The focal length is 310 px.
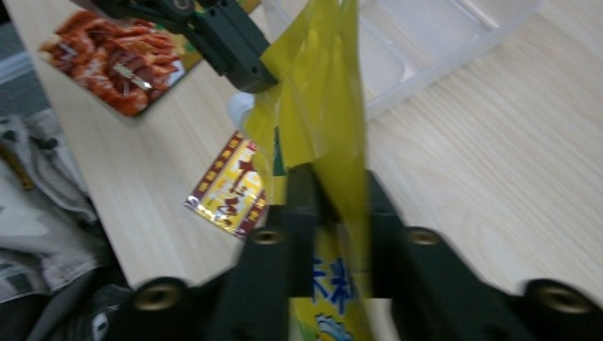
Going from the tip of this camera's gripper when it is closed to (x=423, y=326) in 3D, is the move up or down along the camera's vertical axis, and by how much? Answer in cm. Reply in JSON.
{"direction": "down", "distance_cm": 2.3}

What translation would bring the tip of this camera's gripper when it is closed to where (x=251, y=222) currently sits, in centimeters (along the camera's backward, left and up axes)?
(-12.2, 4.7, -3.3)

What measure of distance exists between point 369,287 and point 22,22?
0.474 metres

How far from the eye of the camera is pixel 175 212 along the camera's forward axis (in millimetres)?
263

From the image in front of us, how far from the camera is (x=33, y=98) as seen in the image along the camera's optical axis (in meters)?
1.019

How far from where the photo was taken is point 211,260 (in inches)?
9.74

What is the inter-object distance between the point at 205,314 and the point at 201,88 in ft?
0.928

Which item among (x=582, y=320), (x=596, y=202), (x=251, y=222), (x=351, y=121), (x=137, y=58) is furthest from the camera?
(x=137, y=58)

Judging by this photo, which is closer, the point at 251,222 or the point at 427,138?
the point at 251,222

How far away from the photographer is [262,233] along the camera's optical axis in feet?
0.234

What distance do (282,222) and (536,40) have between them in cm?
37.7

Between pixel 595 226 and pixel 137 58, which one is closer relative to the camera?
pixel 595 226

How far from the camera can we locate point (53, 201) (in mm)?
300

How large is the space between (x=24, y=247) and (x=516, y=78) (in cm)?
48.2

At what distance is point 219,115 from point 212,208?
0.330 feet

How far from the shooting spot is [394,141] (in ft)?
0.921

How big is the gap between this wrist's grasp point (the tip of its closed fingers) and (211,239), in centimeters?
17.1

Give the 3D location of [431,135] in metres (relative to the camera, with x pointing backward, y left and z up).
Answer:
(-0.282, -0.119, 0.031)

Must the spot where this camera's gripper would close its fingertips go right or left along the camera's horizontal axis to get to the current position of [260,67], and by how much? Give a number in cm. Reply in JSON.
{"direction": "left", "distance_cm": 2.7}

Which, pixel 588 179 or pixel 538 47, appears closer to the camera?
pixel 588 179

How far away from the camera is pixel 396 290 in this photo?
71mm

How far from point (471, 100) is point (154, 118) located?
306 millimetres

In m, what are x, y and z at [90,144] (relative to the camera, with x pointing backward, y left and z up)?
(-0.290, 0.199, 0.024)

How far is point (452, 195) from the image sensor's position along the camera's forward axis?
261mm

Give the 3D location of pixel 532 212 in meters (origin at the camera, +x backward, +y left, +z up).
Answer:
(-0.253, -0.191, -0.035)

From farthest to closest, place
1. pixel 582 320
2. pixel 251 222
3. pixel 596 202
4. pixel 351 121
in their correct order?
pixel 596 202 → pixel 251 222 → pixel 351 121 → pixel 582 320

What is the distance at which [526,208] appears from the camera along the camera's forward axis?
10.03 inches
